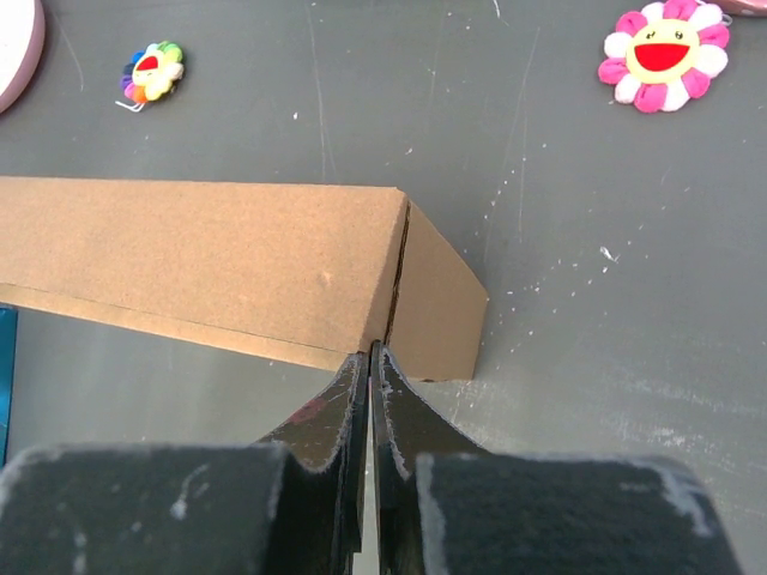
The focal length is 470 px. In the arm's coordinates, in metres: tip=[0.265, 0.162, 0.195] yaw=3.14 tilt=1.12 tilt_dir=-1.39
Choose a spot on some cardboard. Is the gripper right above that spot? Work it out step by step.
Cardboard: pixel (296, 274)
Going straight down, the gripper lands at: (433, 368)
Offset right in the picture ≈ -0.026 m
Offset up in the picture ≈ 0.027 m
Picture right, in the arm's axes = (cos(yaw), sin(yaw)) = (cos(3.14), sin(3.14)) = (-1.000, 0.002)
Picture up, in the arm's axes = (-sin(yaw), cos(yaw)) = (-0.002, -1.000)
Move = offset right × picture right + offset up × picture up = -0.026 × (-1.000, 0.002) + 0.027 × (-0.002, -1.000) = (0.026, -0.027) m
Goal = tip + move = (0.265, 0.162) + (0.026, -0.027) = (0.291, 0.135) m
Length of the move = √(0.026² + (-0.027)²) = 0.037 m
Lined up (within 0.02 m)? 0.037 ≥ 0.02, so no
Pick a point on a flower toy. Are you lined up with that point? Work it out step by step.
Flower toy: pixel (152, 72)
Going straight down, the gripper lands at: (433, 368)
Offset right in the picture ≈ -0.286 m
Offset up in the picture ≈ 0.287 m
Picture right, in the arm's axes = (cos(yaw), sin(yaw)) = (cos(3.14), sin(3.14)) = (-1.000, 0.002)
Picture up, in the arm's axes = (-sin(yaw), cos(yaw)) = (-0.002, -1.000)
Move = offset right × picture right + offset up × picture up = -0.286 × (-1.000, 0.002) + 0.287 × (-0.002, -1.000) = (0.285, -0.288) m
Goal = tip + move = (0.265, 0.162) + (0.285, -0.288) = (0.550, -0.126) m
Length of the move = √(0.285² + (-0.288)²) = 0.405 m
Lined up (within 0.02 m)? 0.405 ≥ 0.02, so no
